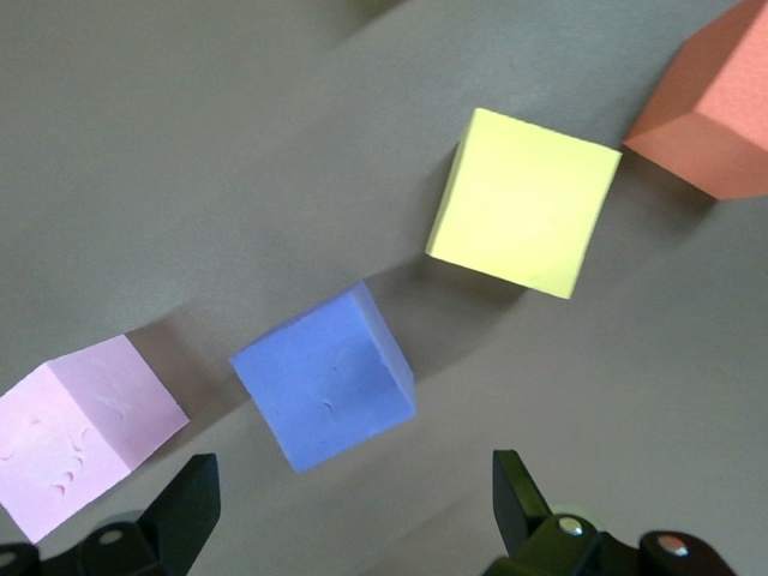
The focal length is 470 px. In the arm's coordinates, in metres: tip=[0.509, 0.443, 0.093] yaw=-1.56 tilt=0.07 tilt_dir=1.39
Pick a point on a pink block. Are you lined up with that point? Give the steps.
Pink block: at (78, 425)
Going straight down, the gripper lands at: (366, 423)
Gap right in the picture ≈ -0.129 m
Gap up in the picture ≈ -0.003 m
Picture right, in the arm's axes = (cos(yaw), sin(yaw)) = (cos(-1.56), sin(-1.56)) = (0.011, -1.000)
Picture up, in the arm's axes = (-sin(yaw), cos(yaw)) = (1.000, 0.011)
Move = gap right × picture right + gap up × picture up = -0.129 × (0.011, -1.000) + (-0.003) × (1.000, 0.011) = (-0.004, 0.129) m
New position = tip + move = (0.509, 0.443) + (-0.004, 0.129) = (0.505, 0.572) m
Length of the move = √((-0.004)² + 0.129²) = 0.129 m
Lined up (within 0.02 m)? 0.129 ≥ 0.02, so no
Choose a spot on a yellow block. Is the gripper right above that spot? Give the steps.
Yellow block: at (526, 201)
Going straight down, the gripper lands at: (366, 423)
Gap right in the picture ≈ 0.066 m
Gap up in the picture ≈ 0.091 m
Picture right, in the arm's axes = (cos(yaw), sin(yaw)) = (cos(-1.56), sin(-1.56)) = (0.011, -1.000)
Picture up, in the arm's axes = (-sin(yaw), cos(yaw)) = (1.000, 0.011)
Move = gap right × picture right + gap up × picture up = 0.066 × (0.011, -1.000) + 0.091 × (1.000, 0.011) = (0.092, -0.065) m
New position = tip + move = (0.509, 0.443) + (0.092, -0.065) = (0.601, 0.378) m
Length of the move = √(0.092² + (-0.065)²) = 0.113 m
Lined up (within 0.02 m)? 0.113 ≥ 0.02, so no
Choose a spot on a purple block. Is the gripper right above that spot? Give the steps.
Purple block: at (324, 373)
Going straight down, the gripper lands at: (366, 423)
Gap right in the picture ≈ -0.017 m
Gap up in the picture ≈ 0.021 m
Picture right, in the arm's axes = (cos(yaw), sin(yaw)) = (cos(-1.56), sin(-1.56)) = (0.011, -1.000)
Picture up, in the arm's axes = (-sin(yaw), cos(yaw)) = (1.000, 0.011)
Move = gap right × picture right + gap up × picture up = -0.017 × (0.011, -1.000) + 0.021 × (1.000, 0.011) = (0.021, 0.017) m
New position = tip + move = (0.509, 0.443) + (0.021, 0.017) = (0.530, 0.460) m
Length of the move = √(0.021² + 0.017²) = 0.027 m
Lined up (within 0.02 m)? 0.027 ≥ 0.02, so no
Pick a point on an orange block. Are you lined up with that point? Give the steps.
Orange block: at (707, 109)
Going straight down, the gripper lands at: (366, 423)
Gap right in the picture ≈ 0.134 m
Gap up in the picture ≈ 0.125 m
Picture right, in the arm's axes = (cos(yaw), sin(yaw)) = (cos(-1.56), sin(-1.56)) = (0.011, -1.000)
Picture up, in the arm's axes = (-sin(yaw), cos(yaw)) = (1.000, 0.011)
Move = gap right × picture right + gap up × picture up = 0.134 × (0.011, -1.000) + 0.125 × (1.000, 0.011) = (0.126, -0.133) m
New position = tip + move = (0.509, 0.443) + (0.126, -0.133) = (0.635, 0.310) m
Length of the move = √(0.126² + (-0.133)²) = 0.183 m
Lined up (within 0.02 m)? 0.183 ≥ 0.02, so no
